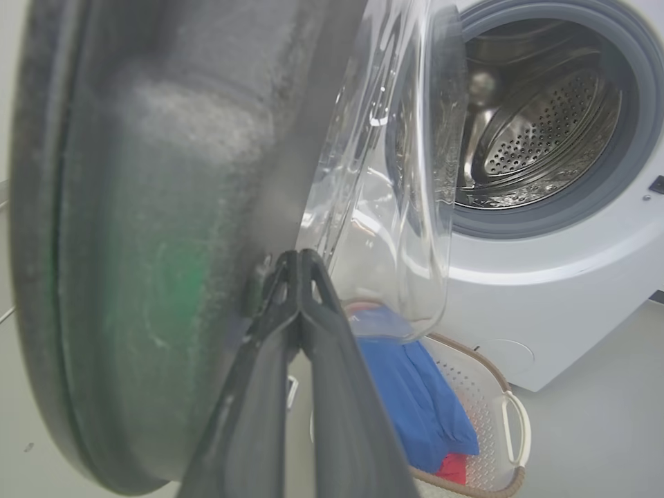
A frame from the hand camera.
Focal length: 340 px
The real-world distance between pixel (499, 389) and pixel (572, 20) is approximately 53cm.
The real-world distance between pixel (482, 239) and pixel (657, 381) is approximately 75cm.
The real-world distance between pixel (484, 101) and pixel (591, 227) is approximately 42cm.
